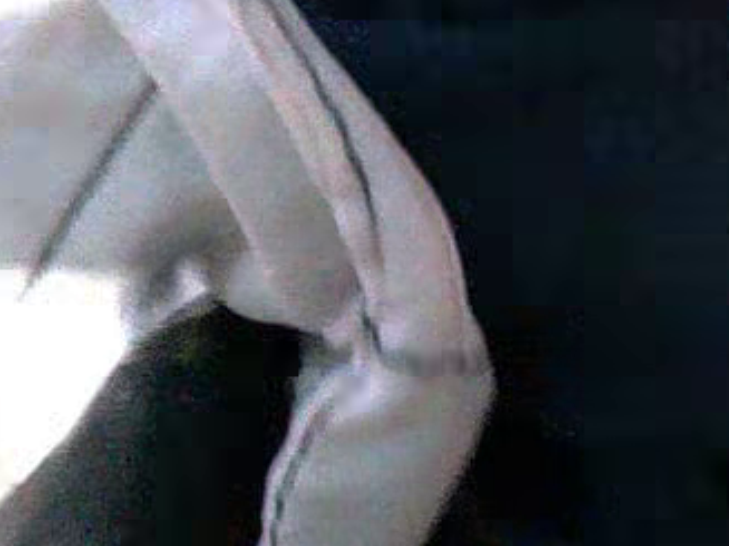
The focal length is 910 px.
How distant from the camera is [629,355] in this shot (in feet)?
0.217

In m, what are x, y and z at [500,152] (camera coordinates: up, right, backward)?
(0.009, 0.010, -0.066)

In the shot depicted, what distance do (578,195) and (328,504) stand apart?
0.096ft

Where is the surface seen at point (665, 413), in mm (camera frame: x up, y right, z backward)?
(-11, 23, -66)

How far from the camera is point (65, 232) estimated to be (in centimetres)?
9.4

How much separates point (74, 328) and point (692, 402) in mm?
65

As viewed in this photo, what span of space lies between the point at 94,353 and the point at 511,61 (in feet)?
0.191

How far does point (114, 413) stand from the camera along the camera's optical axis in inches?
2.70

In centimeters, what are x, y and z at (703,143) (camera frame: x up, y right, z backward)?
(0.9, 2.5, -6.4)

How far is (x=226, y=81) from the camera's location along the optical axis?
66mm

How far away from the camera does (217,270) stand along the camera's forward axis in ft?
0.269

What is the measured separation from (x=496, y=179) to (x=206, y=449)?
29 mm

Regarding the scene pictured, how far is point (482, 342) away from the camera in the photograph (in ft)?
0.222

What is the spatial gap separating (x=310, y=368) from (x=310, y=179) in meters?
0.017

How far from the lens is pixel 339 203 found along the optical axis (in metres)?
0.063

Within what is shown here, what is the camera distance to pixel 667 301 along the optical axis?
0.065 m

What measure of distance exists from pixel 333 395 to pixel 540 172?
2.2cm

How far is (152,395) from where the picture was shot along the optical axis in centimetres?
6.9
